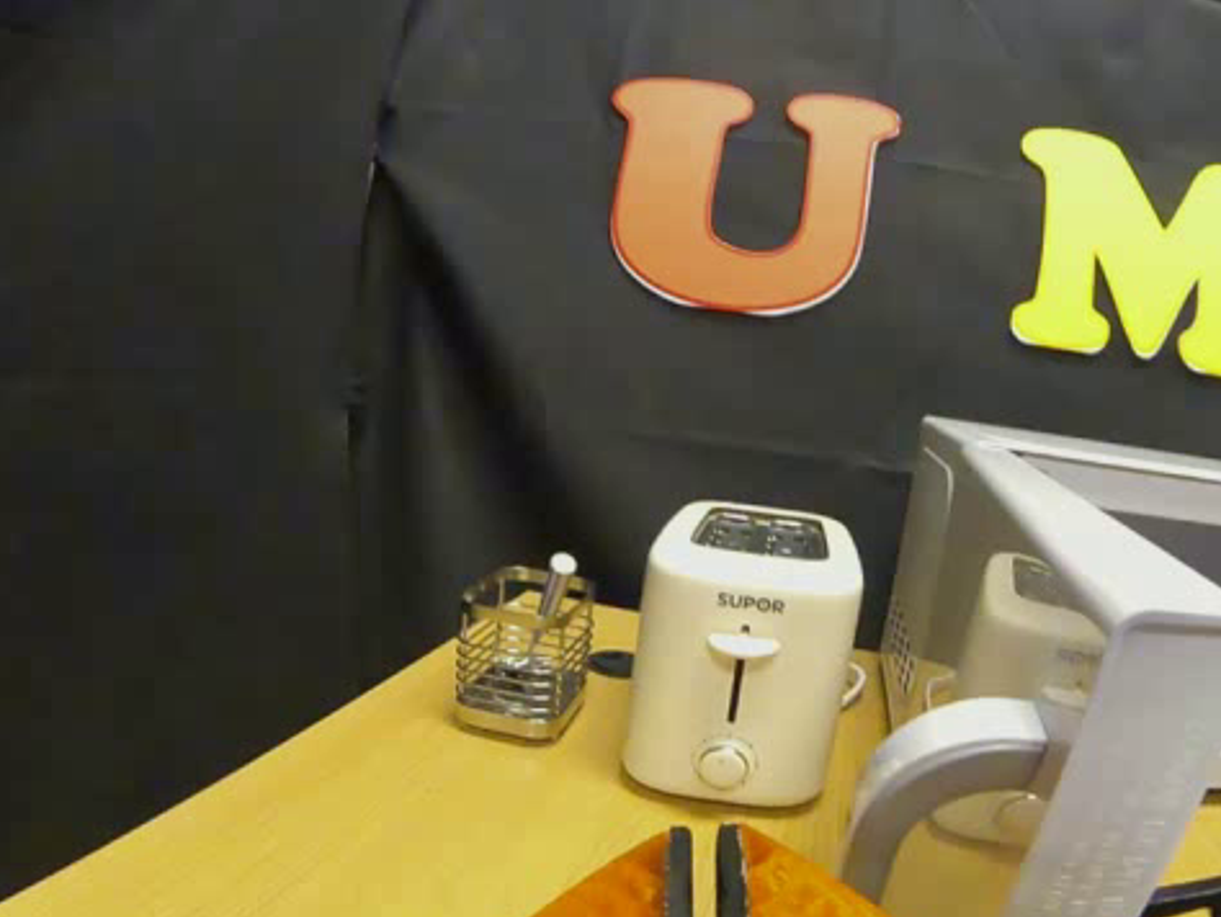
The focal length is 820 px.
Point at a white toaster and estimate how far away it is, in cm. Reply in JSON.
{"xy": [748, 591], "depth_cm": 42.8}
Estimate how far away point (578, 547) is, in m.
0.885
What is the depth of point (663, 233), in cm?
83.2
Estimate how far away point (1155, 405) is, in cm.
81.1
